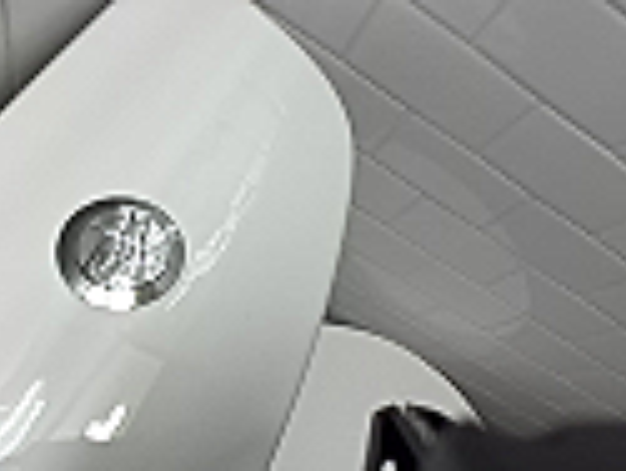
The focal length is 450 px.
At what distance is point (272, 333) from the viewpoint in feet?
0.77

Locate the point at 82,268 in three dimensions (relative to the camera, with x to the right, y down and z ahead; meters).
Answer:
(-0.110, 0.016, 0.214)

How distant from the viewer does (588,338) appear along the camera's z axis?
58.2 centimetres

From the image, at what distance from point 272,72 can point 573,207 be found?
0.31 m

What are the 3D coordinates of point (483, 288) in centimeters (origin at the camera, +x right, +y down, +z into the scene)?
(22.0, 6.8, 57.5)

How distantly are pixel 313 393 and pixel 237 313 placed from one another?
0.43 metres

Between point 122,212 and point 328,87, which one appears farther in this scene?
point 328,87

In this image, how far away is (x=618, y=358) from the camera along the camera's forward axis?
594 mm

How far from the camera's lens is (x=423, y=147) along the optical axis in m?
0.44

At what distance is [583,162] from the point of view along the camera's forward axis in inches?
15.42

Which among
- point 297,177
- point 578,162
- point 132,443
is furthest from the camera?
point 578,162

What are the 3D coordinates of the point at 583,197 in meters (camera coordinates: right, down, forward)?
(0.254, -0.035, 0.420)

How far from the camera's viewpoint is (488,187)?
0.45 m

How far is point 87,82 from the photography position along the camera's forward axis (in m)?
0.27

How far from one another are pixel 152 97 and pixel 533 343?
1.961 feet

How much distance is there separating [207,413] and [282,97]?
0.21 meters

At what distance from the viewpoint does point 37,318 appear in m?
0.20

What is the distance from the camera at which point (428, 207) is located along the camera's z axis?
500 mm

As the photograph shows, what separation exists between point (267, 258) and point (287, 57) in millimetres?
167

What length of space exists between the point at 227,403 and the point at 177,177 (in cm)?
12.4

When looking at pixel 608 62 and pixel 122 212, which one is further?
pixel 608 62

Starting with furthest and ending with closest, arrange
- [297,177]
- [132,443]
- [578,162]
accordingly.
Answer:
[578,162]
[297,177]
[132,443]

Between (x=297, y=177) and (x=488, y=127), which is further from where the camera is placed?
(x=488, y=127)
